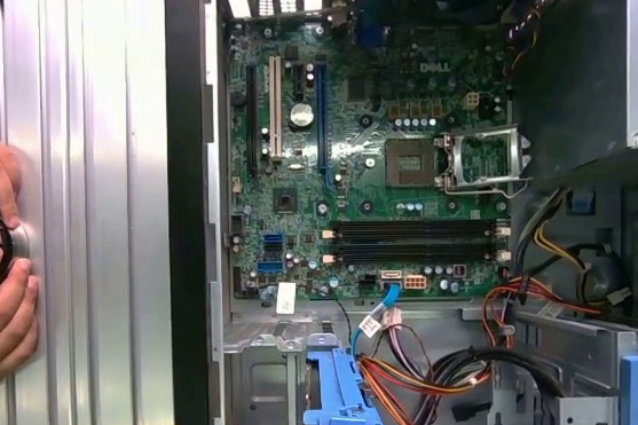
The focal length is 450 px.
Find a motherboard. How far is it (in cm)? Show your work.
Location: (343, 212)
Edges: (368, 39), (368, 296)
Span in pixels = 296 − 39 = 257 px
Physical span ≈ 22.4 cm
Depth = focal length × physical span / span in pixels = 450 × 22.4 / 257 = 39.2 cm
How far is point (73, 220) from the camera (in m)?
0.419
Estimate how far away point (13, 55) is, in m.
0.414
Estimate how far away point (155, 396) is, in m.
0.424
